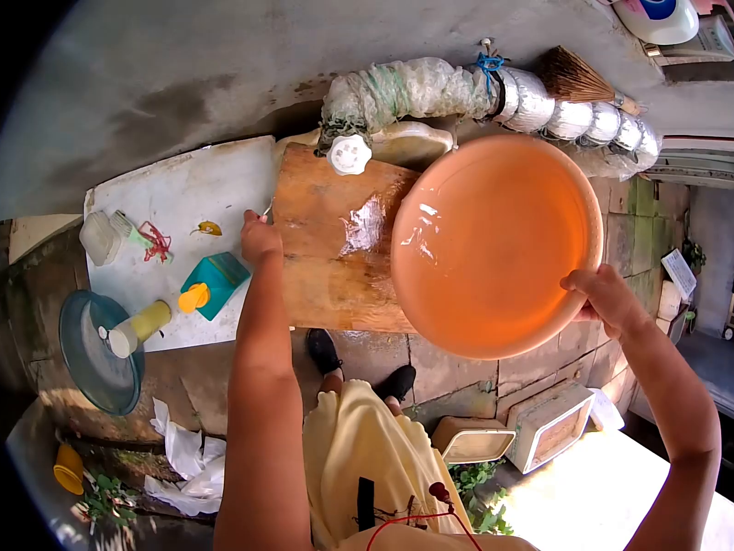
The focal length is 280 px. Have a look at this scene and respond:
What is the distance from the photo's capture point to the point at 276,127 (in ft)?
1.78

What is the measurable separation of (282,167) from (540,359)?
164.3 centimetres

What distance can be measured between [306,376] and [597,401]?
2088 mm

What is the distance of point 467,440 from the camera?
4.345ft

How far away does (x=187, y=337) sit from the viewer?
572mm

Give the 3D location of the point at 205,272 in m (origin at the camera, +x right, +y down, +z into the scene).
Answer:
(-0.260, -0.006, 0.399)

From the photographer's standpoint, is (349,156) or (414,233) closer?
(349,156)

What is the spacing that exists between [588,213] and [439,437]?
1197 mm

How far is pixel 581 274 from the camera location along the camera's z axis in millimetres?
255

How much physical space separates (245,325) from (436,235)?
38.3 cm

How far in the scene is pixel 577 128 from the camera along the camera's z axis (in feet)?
0.92

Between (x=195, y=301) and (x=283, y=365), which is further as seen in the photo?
(x=195, y=301)

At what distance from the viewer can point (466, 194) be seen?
49.8cm

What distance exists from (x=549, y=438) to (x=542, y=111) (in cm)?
188.2

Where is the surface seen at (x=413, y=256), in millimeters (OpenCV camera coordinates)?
(87, -37, 528)

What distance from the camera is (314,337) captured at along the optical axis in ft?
3.42

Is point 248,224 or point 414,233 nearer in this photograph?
point 248,224

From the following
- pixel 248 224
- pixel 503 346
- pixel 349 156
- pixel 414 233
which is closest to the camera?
pixel 349 156

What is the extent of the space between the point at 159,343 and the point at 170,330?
0.193 ft

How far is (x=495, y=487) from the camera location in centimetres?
120.8

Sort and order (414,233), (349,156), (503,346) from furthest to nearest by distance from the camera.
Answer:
(414,233) > (503,346) > (349,156)

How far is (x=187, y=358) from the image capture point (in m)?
0.95

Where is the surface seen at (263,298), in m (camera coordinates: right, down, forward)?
(-0.136, 0.029, 0.349)
